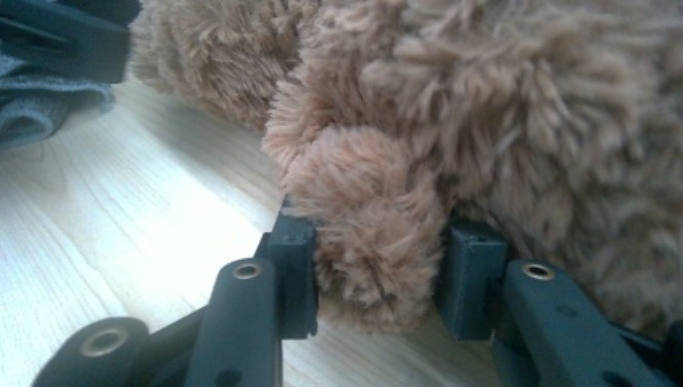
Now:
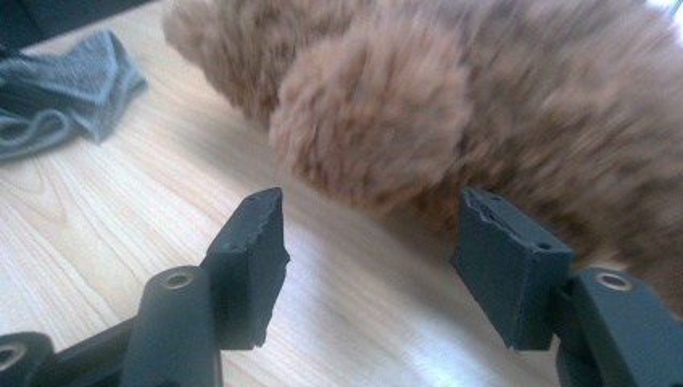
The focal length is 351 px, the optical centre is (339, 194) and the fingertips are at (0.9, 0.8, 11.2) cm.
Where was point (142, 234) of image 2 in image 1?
[148, 202]
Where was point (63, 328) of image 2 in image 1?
[59, 314]
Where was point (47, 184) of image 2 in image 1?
[48, 151]
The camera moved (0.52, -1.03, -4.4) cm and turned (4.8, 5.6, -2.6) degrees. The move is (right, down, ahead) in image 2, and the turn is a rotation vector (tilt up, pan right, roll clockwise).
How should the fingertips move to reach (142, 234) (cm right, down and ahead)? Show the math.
Same point in image 1: (148, 202)
Lens distortion: small
With the camera's turn undone = (148, 202) rotated by (-4.8, -5.6, 2.6) degrees = (99, 223)
Disparity in x = 99 − 142 = -43 px
Pixels from centre = 99 − 339 = -240 px
Depth = (focal length × move right − pixels from centre × move ahead) ÷ disparity = (351 × 0.52 − (-240) × (-4.4)) ÷ (-43) = (182.52 − 1056) ÷ (-43) = -873.48 ÷ (-43) = 20.3 cm
Right of the camera ≈ -11.5 cm
Down from the camera ≈ 2.4 cm
From the fingertips = (right, down, depth) − fingertips = (-11.5, 2.4, 20.3) − (0.9, 0.8, 11.2) = (-12.4, 1.6, 9.1) cm
Would the fingertips close on that exact spot? no
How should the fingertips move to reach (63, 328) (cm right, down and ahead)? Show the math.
Same point in image 1: (59, 314)
Lens distortion: small
With the camera's turn undone = (59, 314) rotated by (-4.8, -5.6, 2.6) degrees = (-20, 345)
Disparity in x = -20 − 63 = -83 px
Pixels from centre = -20 − 339 = -359 px
Depth = (focal length × move right − pixels from centre × move ahead) ÷ disparity = (351 × 0.52 − (-359) × (-4.4)) ÷ (-83) = (182.52 − 1579.6) ÷ (-83) = -1397.08 ÷ (-83) = 16.8 cm
Right of the camera ≈ -13.4 cm
Down from the camera ≈ 6.5 cm
From the fingertips = (right, down, depth) − fingertips = (-13.4, 6.5, 16.8) − (0.9, 0.8, 11.2) = (-14.3, 5.7, 5.6) cm
Would the fingertips close on that exact spot? no
